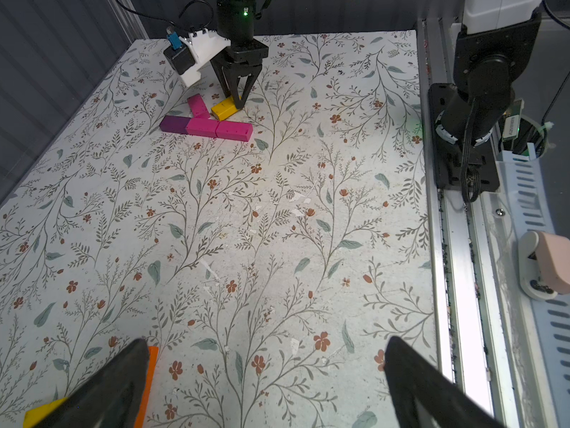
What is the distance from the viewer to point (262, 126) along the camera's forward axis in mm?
430

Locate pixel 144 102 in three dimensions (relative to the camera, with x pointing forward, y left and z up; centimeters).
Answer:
(49.2, 30.4, 22.5)

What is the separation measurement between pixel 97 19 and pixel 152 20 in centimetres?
13.6

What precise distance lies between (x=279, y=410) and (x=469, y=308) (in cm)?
22.6

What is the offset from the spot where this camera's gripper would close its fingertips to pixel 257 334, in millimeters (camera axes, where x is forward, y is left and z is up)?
(181, 24, -80)

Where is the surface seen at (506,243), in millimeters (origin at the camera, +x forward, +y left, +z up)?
(305, -256, -32)

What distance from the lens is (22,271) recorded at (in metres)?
0.331

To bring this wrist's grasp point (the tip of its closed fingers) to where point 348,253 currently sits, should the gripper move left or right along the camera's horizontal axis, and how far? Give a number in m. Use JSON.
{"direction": "right", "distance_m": 0.088}

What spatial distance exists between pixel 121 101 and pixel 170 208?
0.322 meters

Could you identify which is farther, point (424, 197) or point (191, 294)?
point (424, 197)

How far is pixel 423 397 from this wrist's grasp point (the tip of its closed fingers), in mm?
53

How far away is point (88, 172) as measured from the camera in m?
0.413

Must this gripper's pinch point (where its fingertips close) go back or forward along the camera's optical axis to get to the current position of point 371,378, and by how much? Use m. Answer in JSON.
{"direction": "forward", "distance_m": 0.157}

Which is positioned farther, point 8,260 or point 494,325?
point 8,260

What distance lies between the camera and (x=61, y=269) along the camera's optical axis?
1.080 feet

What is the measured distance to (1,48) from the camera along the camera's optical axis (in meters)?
0.382

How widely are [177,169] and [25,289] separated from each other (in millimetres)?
273

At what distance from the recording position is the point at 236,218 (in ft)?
1.140

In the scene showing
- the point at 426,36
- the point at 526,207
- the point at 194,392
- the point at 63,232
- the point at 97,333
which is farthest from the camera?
the point at 426,36

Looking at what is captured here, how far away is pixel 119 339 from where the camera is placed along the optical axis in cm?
28.2

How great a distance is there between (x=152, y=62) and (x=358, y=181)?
0.566 m

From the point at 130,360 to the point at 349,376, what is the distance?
0.237m

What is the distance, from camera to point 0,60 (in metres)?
0.384

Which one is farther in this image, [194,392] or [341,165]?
[341,165]

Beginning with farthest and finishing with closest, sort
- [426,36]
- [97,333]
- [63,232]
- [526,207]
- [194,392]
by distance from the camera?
1. [426,36]
2. [63,232]
3. [526,207]
4. [97,333]
5. [194,392]

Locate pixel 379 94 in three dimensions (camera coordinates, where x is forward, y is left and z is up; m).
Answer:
(0.442, -0.166, 0.199)

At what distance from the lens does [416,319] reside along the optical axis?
276 millimetres
